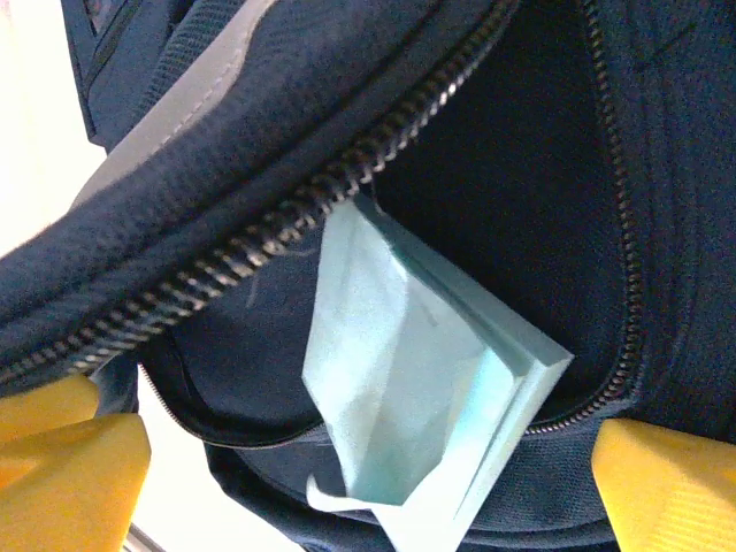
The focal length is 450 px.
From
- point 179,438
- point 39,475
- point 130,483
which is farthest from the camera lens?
point 179,438

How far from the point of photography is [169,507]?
476 millimetres

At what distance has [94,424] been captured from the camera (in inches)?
3.29

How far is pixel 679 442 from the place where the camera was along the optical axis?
7.8 cm

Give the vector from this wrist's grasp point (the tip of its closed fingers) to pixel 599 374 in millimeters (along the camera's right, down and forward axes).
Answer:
(50, -12, 4)

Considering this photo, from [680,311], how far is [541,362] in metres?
0.030

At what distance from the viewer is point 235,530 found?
1.284 feet

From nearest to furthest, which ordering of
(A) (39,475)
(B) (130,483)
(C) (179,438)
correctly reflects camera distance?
(A) (39,475) < (B) (130,483) < (C) (179,438)

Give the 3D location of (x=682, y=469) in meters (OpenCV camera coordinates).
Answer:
(0.050, 0.030, 0.070)

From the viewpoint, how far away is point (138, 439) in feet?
0.300

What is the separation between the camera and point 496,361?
88 mm

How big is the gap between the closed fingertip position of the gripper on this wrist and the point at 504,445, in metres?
0.028

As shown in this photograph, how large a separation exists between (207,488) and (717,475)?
429mm

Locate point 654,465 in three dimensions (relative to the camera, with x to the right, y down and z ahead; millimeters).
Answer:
(49, 32, 76)

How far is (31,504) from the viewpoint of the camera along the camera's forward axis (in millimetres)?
64

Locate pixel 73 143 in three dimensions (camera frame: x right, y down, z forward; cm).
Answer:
(-30.7, -13.9, 46.9)

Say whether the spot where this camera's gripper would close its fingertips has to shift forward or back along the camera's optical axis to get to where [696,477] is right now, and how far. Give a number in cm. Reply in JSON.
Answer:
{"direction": "back", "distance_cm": 2.6}

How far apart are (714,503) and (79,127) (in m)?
0.546

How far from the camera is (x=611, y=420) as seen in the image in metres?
0.089

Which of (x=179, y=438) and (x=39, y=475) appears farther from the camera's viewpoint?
(x=179, y=438)

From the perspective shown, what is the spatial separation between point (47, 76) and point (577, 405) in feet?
1.936

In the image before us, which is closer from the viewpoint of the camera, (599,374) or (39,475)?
(39,475)

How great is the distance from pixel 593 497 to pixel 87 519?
0.108 m

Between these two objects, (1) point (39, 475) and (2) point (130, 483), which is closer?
(1) point (39, 475)

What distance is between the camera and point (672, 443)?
78mm

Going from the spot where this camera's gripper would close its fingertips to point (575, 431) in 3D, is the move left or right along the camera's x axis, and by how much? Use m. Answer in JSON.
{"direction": "right", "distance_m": 0.048}

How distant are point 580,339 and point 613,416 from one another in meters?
0.017
